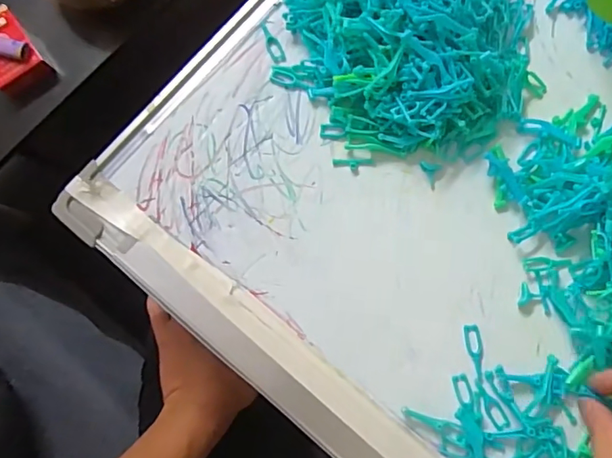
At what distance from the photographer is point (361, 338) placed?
0.387 meters

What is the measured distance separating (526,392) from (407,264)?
12.7cm

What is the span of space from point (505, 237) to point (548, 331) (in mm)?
77

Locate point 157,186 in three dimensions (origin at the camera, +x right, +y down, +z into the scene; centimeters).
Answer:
(-11.9, -3.5, 41.7)

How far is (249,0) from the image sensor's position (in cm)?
43.5

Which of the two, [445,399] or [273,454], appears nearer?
[445,399]

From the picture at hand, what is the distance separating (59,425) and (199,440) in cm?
27.0

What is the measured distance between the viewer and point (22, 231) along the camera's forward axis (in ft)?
2.185

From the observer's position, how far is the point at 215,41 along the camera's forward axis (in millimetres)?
435

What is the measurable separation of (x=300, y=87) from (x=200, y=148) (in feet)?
0.320

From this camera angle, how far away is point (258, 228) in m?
0.406

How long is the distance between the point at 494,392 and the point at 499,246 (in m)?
0.110

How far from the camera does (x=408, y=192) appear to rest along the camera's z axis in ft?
1.315

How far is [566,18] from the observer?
0.421m

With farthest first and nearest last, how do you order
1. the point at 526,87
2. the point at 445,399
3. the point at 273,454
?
1. the point at 273,454
2. the point at 526,87
3. the point at 445,399

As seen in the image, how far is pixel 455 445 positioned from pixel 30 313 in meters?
0.496

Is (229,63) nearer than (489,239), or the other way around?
(489,239)

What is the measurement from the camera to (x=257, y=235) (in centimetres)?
40.5

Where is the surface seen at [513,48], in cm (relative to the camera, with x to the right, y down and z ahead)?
(17.7, -15.4, 41.3)

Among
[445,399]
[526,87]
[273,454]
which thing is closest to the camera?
[445,399]

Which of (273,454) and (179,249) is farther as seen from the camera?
(273,454)

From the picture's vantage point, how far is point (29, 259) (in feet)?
2.251

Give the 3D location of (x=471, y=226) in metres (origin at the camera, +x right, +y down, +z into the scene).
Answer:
(0.132, -0.002, 0.392)
